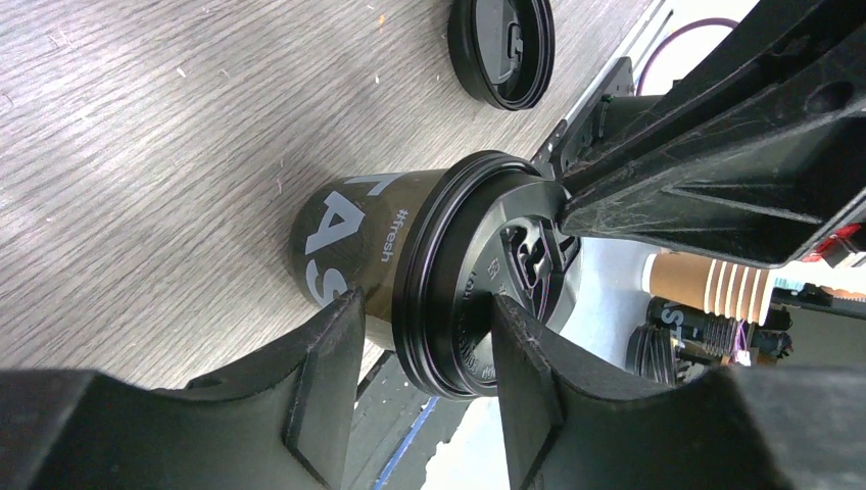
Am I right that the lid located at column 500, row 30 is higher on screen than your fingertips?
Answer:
yes
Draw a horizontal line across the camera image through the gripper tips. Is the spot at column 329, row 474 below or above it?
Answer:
below
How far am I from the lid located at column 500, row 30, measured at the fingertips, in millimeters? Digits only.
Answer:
208
